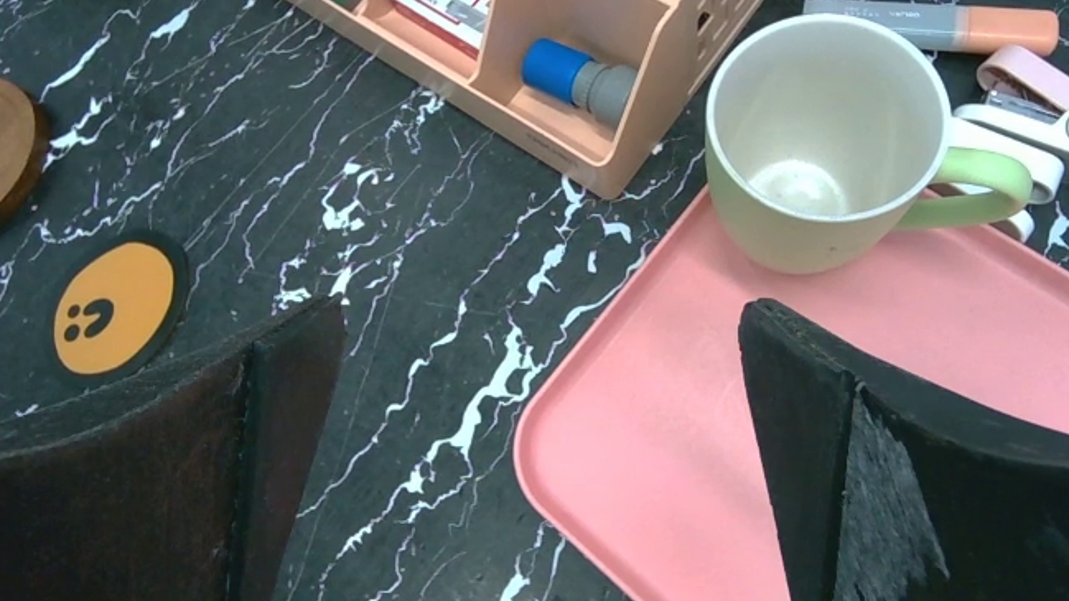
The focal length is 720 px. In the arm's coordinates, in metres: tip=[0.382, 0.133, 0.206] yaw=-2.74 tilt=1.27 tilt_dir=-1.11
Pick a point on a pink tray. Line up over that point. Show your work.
Pink tray: at (638, 468)
Where the gripper would land: (627, 425)
Offset right in the image ~ 0.004 m
Offset up in the image ~ -0.018 m
Image right, in the arm's axes = (cos(yaw), sin(yaw)) = (cos(-2.74), sin(-2.74)) = (-0.920, -0.391)
Image up, in the arm's axes = (-sin(yaw), cos(yaw)) = (0.391, -0.920)
Move = offset right * image right + offset up * image up = 0.004 * (-0.920, -0.391) + (-0.018) * (0.391, -0.920) = (-0.011, 0.015) m
Target = tip + move = (0.382, 0.133) + (-0.011, 0.015) = (0.371, 0.148) m
Length of the move = sqrt((-0.011)**2 + 0.015**2) = 0.019 m
Lined up before moving (within 0.02 m)? 0.019 < 0.02, so yes
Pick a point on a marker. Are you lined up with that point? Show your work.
Marker: at (967, 30)
Where the gripper would land: (627, 425)
Offset right in the image ~ 0.175 m
Offset up in the image ~ 0.177 m
Image right, in the arm's axes = (cos(yaw), sin(yaw)) = (cos(-2.74), sin(-2.74)) = (-0.920, -0.391)
Image up, in the arm's axes = (-sin(yaw), cos(yaw)) = (0.391, -0.920)
Move = offset right * image right + offset up * image up = 0.175 * (-0.920, -0.391) + 0.177 * (0.391, -0.920) = (-0.092, -0.231) m
Target = tip + move = (0.382, 0.133) + (-0.092, -0.231) = (0.290, -0.098) m
Length of the move = sqrt((-0.092)**2 + (-0.231)**2) = 0.249 m
Lined up (within 0.02 m)? 0.249 >= 0.02, so no
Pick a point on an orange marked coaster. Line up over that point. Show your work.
Orange marked coaster: at (119, 307)
Where the gripper would land: (627, 425)
Offset right in the image ~ -0.275 m
Offset up in the image ~ 0.070 m
Image right, in the arm's axes = (cos(yaw), sin(yaw)) = (cos(-2.74), sin(-2.74)) = (-0.920, -0.391)
Image up, in the arm's axes = (-sin(yaw), cos(yaw)) = (0.391, -0.920)
Move = offset right * image right + offset up * image up = -0.275 * (-0.920, -0.391) + 0.070 * (0.391, -0.920) = (0.280, 0.043) m
Target = tip + move = (0.382, 0.133) + (0.280, 0.043) = (0.662, 0.176) m
Length of the move = sqrt(0.280**2 + 0.043**2) = 0.283 m
Lined up before moving (within 0.02 m)? 0.283 >= 0.02, so no
